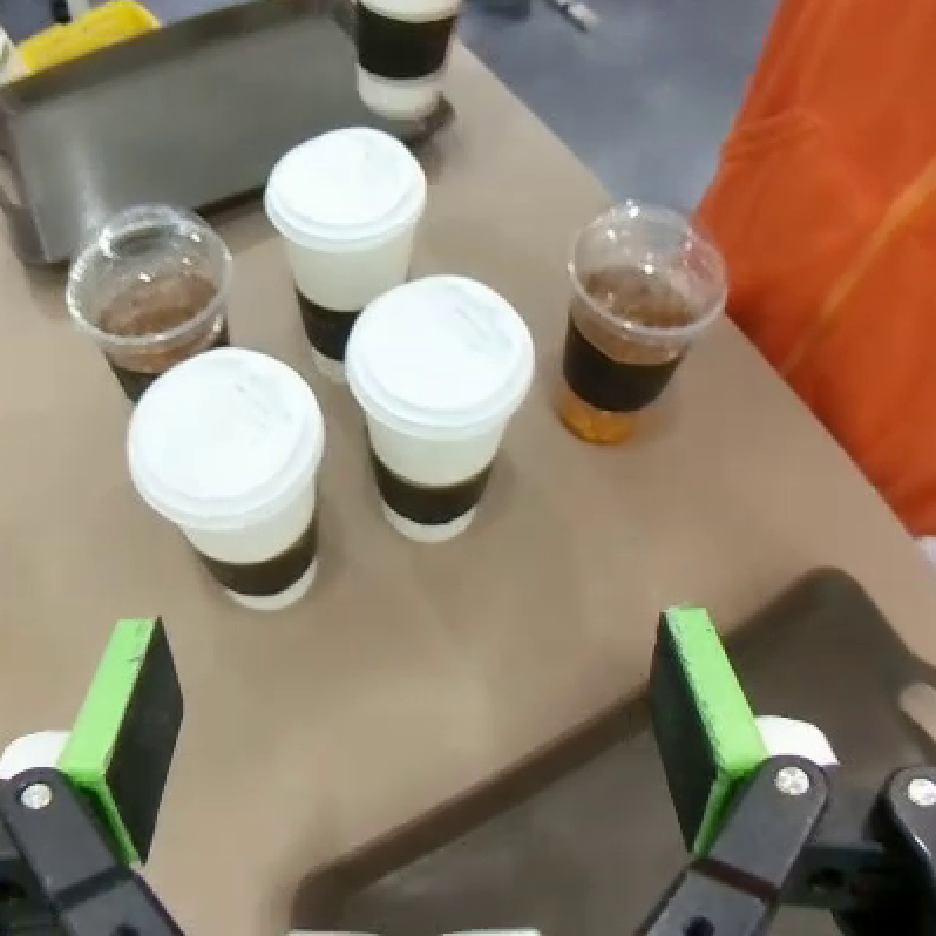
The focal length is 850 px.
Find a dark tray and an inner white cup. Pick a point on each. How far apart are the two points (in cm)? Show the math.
Dark tray: at (181, 116), depth ≈ 74.1 cm
Inner white cup: at (343, 198), depth ≈ 45.2 cm
Gap in the image plane ≈ 23.9 cm
Depth gap = 74.1 - 45.2 = 28.9 cm
Straight-line distance = √(gap in the image plane² + depth gap²) = √(23.9² + 28.9²) = 37.5 cm
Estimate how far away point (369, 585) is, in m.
0.505
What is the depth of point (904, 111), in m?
0.449
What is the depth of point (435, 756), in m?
0.448
